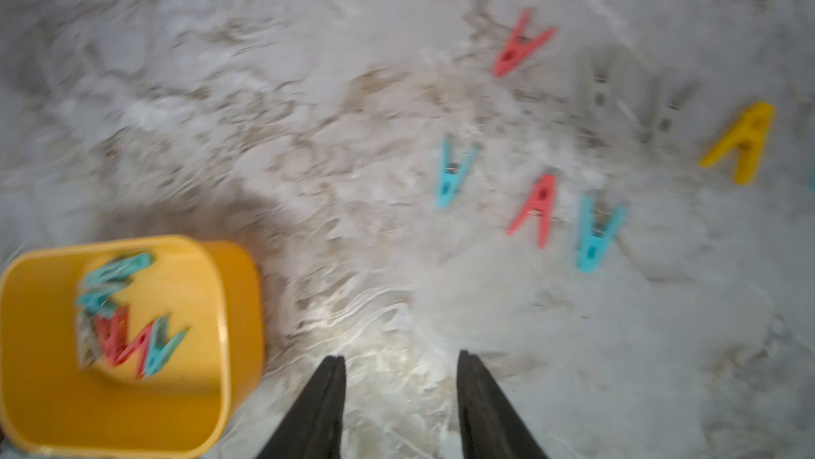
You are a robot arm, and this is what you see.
Required end-effector translation to the yellow pin near <739, 143>?
Answer:
right: 25.2 centimetres; up: 1.5 centimetres; forward: 16.4 centimetres
